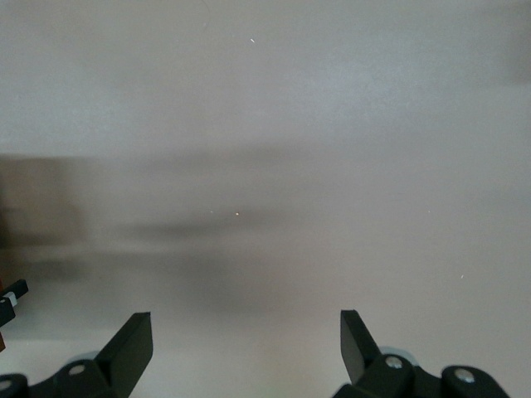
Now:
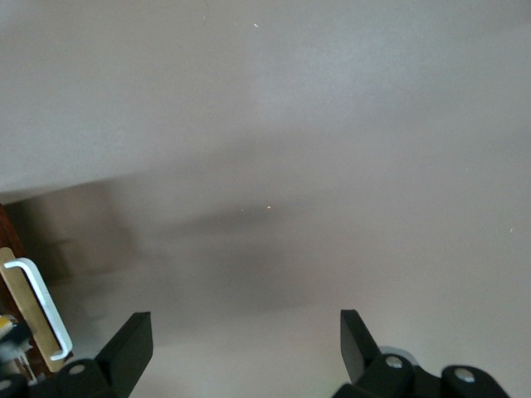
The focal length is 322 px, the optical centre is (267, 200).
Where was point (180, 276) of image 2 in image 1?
[142, 265]
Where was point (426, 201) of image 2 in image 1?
[387, 235]
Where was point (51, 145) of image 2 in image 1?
[38, 117]
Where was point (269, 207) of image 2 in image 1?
[237, 214]
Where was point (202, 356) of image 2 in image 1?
hidden
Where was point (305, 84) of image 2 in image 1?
[290, 103]
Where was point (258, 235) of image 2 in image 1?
[223, 238]
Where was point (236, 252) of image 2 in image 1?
[199, 251]
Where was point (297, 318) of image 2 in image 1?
[247, 326]
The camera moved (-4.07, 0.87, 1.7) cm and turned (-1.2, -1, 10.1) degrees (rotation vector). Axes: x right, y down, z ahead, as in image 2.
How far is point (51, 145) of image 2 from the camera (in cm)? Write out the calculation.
Match in image 1: (38, 117)
Lens distortion: small
Corrected for the turn = (38, 117) rotated by (1.2, 1, -10.1) degrees = (34, 152)
Parallax in x = 34 - 51 = -17 px
Pixels from centre = 34 - 267 = -233 px
Depth = (focal length * move right - pixels from centre * move ahead) / parallax = (322 * (-4.07) - (-233) * 1.7) / (-17) = (-1310.54 - (-396.1)) / (-17) = -914.44 / (-17) = 53.8 cm
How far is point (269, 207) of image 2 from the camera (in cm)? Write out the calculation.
Match in image 1: (237, 214)
Lens distortion: small
Corrected for the turn = (237, 214) rotated by (1.2, 1, -10.1) degrees = (245, 212)
Parallax in x = 245 - 269 = -24 px
Pixels from centre = 245 - 267 = -22 px
Depth = (focal length * move right - pixels from centre * move ahead) / parallax = (322 * (-4.07) - (-22) * 1.7) / (-24) = (-1310.54 - (-37.4)) / (-24) = -1273.14 / (-24) = 53.0 cm
